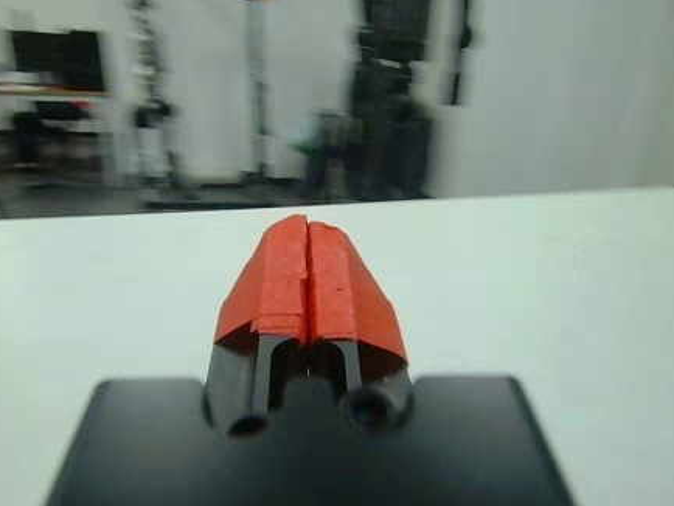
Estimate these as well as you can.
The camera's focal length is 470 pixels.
[request] Measure how far the point at (x=207, y=8) and the point at (x=635, y=222) are from each other. (Unit: metres) Roughly is fine. Number only.
[reply] 2.6
[request] Is the point at (x=207, y=8) less than 6 meters out from the lens?
[reply] Yes.
[request] The point at (x=86, y=5): more than 6 meters from the lens or not?
[reply] No.
[request] In this picture, how far from the camera is the point at (x=89, y=55)? (Unit: metres) Roughly is fine. Number only.
[reply] 2.8
[request] If you stretched a string from the point at (x=89, y=55) straight to the point at (x=86, y=5), how long would it be? (Unit: metres) Roughly is fine. Number only.
[reply] 0.7
[request] What's the camera's distance to the point at (x=465, y=351)? (Unit: metres) Roughly is fine. Number only.
[reply] 0.3
[request] does the point at (x=277, y=44) sit closer to the lens than the point at (x=547, y=207) does
[reply] No.
